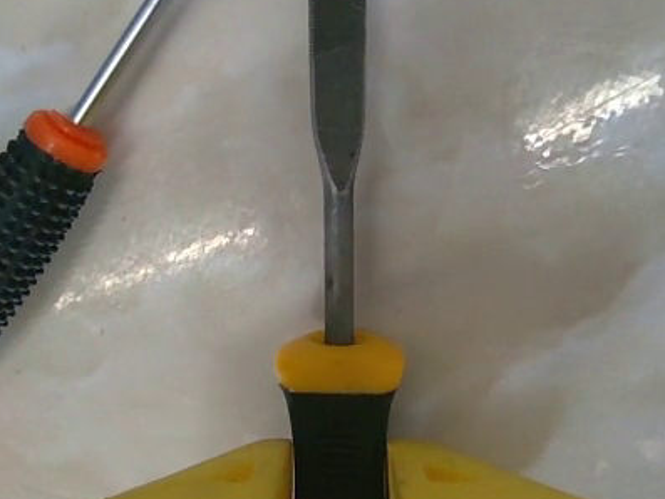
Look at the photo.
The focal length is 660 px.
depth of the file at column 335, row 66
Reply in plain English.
From the lens, the file at column 335, row 66 is about 8.6 centimetres away.
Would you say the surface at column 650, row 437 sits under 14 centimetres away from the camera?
yes
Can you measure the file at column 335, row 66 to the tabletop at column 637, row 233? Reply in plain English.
Taking depth into account, the file at column 335, row 66 and the tabletop at column 637, row 233 are 4.6 centimetres apart.
